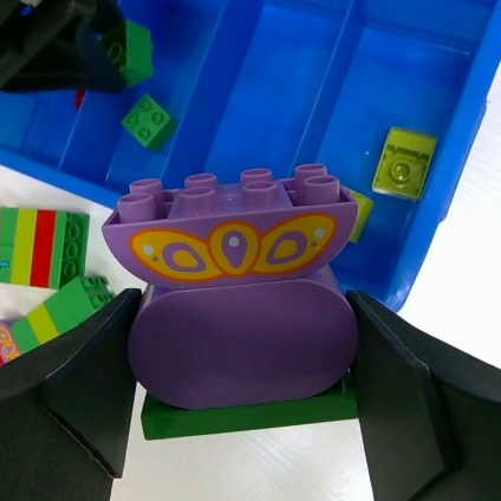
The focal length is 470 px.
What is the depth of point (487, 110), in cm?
31.9
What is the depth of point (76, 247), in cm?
38.5
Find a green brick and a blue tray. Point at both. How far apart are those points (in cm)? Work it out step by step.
Green brick: pixel (149, 123), depth ≈ 36.4 cm
Blue tray: pixel (297, 50), depth ≈ 35.5 cm
Offset across the image ≈ 12.7 cm
Depth offset = 36.4 - 35.5 = 0.9 cm
Distance = sqrt(offset across the image^2 + depth offset^2) = sqrt(12.7^2 + 0.9^2) = 12.7 cm
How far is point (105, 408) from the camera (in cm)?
10.1
